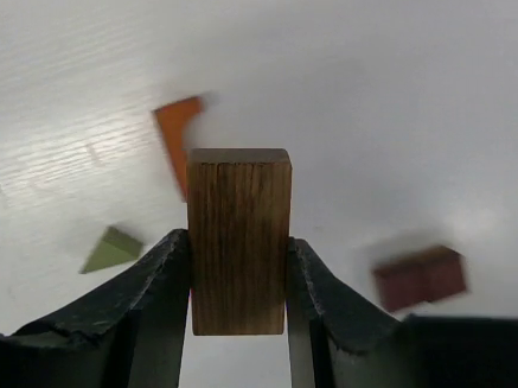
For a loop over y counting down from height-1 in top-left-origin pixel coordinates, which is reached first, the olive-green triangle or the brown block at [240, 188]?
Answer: the olive-green triangle
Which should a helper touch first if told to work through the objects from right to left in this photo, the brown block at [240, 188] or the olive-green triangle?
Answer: the brown block
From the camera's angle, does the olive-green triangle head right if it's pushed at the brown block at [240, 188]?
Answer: yes
